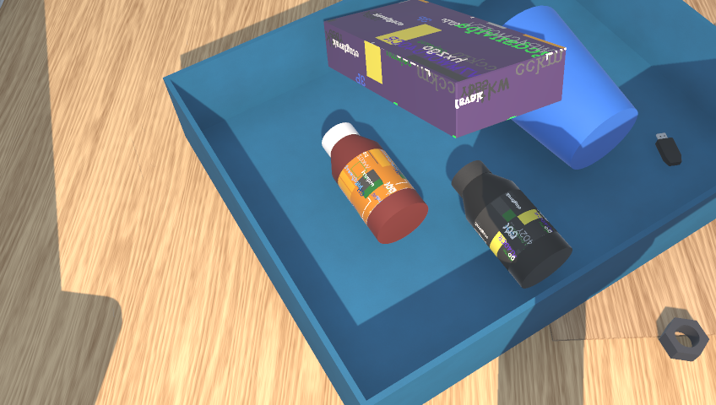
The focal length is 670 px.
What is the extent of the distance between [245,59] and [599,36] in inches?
13.17

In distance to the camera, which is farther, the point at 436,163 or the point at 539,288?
the point at 436,163

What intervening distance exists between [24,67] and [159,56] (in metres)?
0.127

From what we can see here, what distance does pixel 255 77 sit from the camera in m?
0.571

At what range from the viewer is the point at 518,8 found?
658 millimetres

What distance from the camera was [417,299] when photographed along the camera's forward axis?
0.496 meters

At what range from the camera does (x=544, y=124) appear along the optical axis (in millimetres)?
513

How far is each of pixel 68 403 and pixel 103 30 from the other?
369 millimetres

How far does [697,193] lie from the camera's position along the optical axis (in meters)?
0.540

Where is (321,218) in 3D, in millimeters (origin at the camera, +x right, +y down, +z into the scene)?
(-29, 13, 535)

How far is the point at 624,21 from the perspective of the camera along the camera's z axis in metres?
0.618

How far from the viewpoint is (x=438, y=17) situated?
53.3 cm

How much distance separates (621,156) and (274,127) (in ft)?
0.966

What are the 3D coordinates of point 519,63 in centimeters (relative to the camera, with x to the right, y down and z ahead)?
(10.5, -9.0, 43.6)

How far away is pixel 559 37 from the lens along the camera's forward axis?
51.7 cm

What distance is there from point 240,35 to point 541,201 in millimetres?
328

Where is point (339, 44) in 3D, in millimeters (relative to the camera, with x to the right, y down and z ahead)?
(-14, -126, 536)

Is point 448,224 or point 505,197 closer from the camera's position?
point 505,197

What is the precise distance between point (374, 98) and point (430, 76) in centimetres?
16.6

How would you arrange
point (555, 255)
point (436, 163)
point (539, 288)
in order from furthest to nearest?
1. point (436, 163)
2. point (539, 288)
3. point (555, 255)

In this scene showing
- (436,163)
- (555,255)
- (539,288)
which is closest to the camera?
(555,255)

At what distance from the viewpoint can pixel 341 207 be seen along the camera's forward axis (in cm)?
54.0
